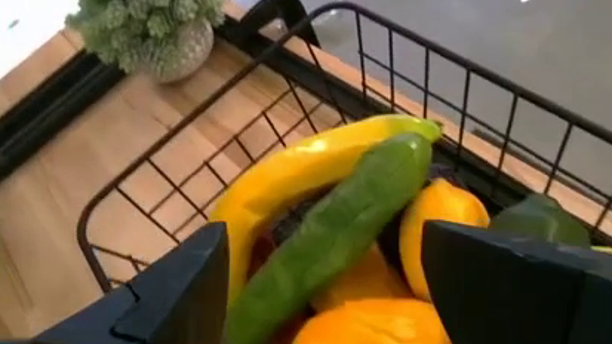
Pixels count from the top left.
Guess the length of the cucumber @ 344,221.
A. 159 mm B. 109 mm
A
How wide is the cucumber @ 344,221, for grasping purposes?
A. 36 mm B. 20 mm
A
